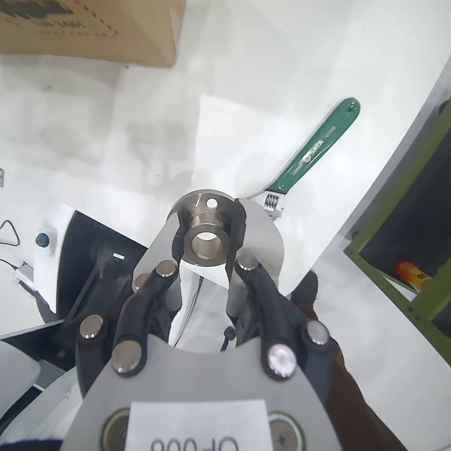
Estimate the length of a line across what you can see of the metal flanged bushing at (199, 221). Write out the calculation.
Physical size ≈ 4.6 cm
Edge pixels: (195, 264), (202, 190)
Apparent size = √((202 - 195)² + (264 - 190)²) = 74 px
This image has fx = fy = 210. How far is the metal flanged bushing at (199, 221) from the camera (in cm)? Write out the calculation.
Depth = focal length · physical size / apparent size = 210 · 4.6 / 74 = 13.1 cm
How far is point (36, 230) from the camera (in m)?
1.099
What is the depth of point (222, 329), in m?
1.074
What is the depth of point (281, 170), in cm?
21.6
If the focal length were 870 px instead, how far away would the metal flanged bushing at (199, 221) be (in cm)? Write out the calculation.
Depth = focal length · physical size / apparent size = 870 · 4.6 / 74 = 54.1 cm
